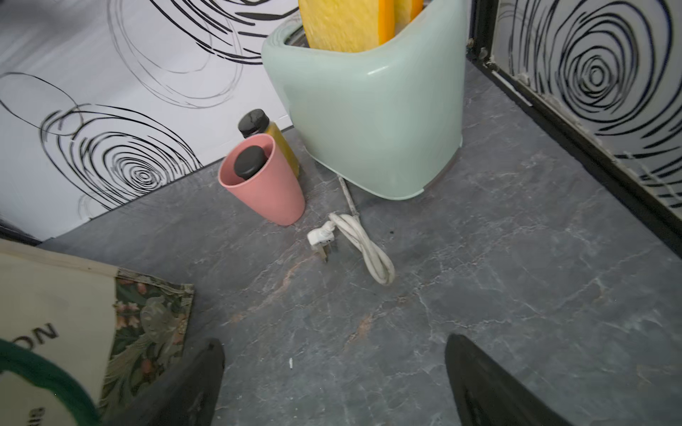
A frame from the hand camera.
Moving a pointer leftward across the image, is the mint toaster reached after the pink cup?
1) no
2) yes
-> 1)
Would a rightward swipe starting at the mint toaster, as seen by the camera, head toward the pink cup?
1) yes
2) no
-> 2)
